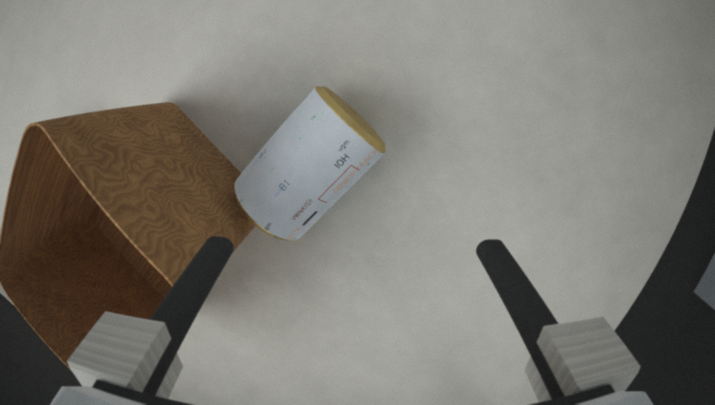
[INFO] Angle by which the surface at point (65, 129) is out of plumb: 0°
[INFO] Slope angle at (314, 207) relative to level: 43°
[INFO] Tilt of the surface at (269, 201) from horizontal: 4°
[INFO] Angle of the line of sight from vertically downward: 18°
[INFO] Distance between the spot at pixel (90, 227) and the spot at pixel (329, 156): 33 centimetres
